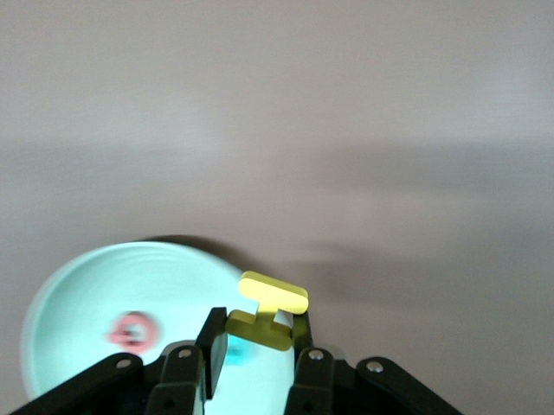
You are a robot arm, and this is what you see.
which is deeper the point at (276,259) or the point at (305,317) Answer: the point at (276,259)
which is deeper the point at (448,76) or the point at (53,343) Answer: the point at (53,343)
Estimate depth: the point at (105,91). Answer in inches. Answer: ~9.2 in
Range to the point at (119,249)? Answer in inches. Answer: ~9.2 in
